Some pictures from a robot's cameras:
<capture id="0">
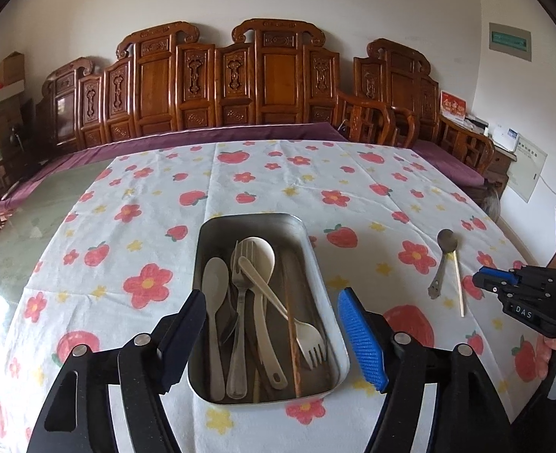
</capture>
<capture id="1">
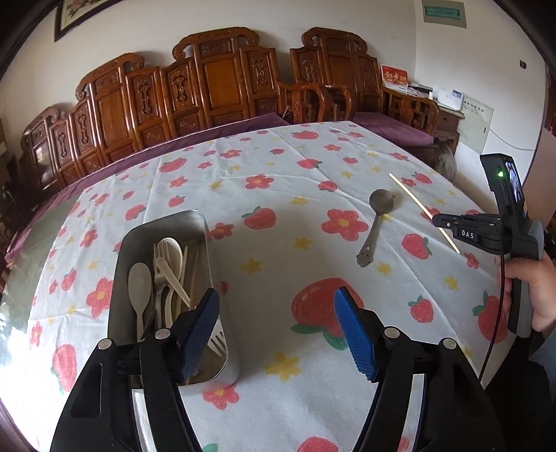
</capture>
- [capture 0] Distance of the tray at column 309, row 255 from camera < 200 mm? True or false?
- False.
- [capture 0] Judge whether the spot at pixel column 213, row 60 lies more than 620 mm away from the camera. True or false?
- True.
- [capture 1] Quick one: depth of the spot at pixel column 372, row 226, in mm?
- 295 mm.
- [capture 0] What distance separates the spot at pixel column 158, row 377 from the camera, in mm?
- 58 mm.
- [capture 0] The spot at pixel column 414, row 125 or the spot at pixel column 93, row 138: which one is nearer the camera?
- The spot at pixel column 414, row 125.
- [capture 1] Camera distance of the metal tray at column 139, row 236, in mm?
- 249 mm.
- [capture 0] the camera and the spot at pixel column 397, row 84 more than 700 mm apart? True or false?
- True.
